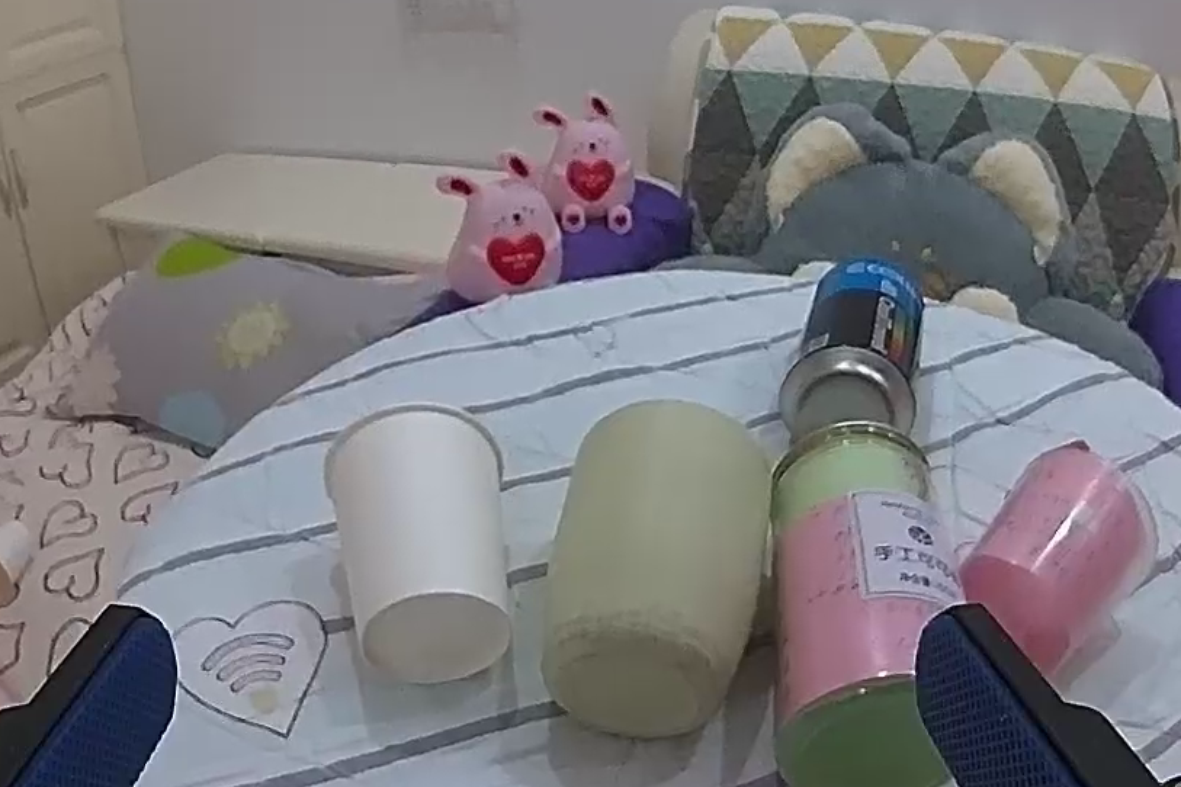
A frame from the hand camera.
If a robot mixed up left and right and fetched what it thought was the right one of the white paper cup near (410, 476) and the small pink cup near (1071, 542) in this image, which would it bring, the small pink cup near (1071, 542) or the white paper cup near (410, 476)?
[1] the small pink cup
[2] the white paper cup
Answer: 2
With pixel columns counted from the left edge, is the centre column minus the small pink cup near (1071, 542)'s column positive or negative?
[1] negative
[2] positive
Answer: 1
